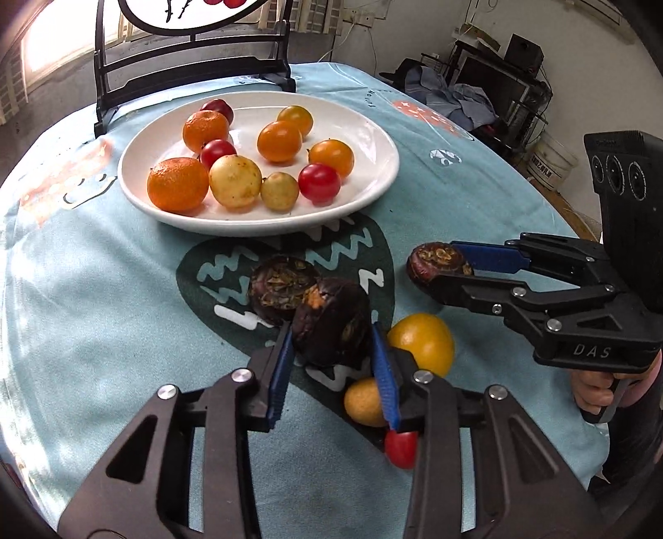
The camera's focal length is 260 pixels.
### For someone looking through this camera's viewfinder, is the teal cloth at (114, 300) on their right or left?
left

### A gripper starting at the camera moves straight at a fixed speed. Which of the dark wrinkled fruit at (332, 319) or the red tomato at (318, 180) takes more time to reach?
the red tomato

